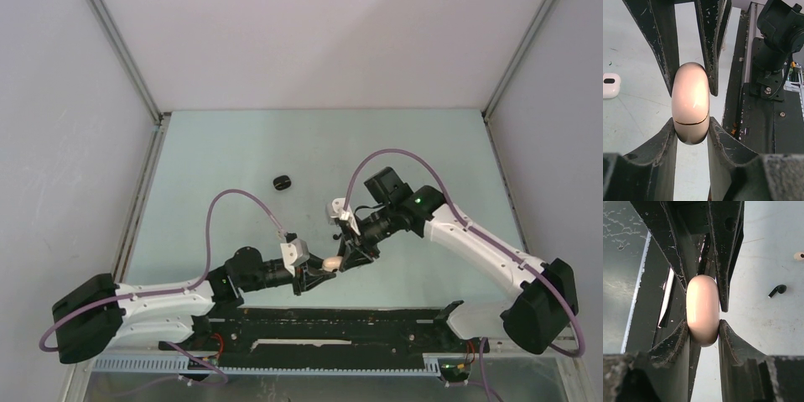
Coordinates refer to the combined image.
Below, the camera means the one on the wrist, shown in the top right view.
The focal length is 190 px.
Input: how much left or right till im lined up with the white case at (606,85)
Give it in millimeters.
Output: 155 millimeters left
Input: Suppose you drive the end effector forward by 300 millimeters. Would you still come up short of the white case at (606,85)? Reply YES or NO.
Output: NO
